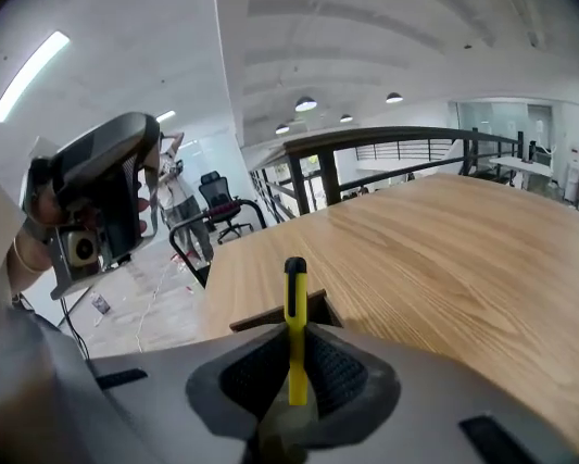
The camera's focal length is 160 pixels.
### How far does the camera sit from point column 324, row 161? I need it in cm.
68.9 centimetres.

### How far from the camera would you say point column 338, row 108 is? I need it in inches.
219.2 inches.

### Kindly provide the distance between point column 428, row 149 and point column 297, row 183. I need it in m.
6.510 metres.

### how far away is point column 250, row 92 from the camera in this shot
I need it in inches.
152.1 inches.

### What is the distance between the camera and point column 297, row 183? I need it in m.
0.709 metres.

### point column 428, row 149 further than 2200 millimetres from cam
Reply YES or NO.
YES.

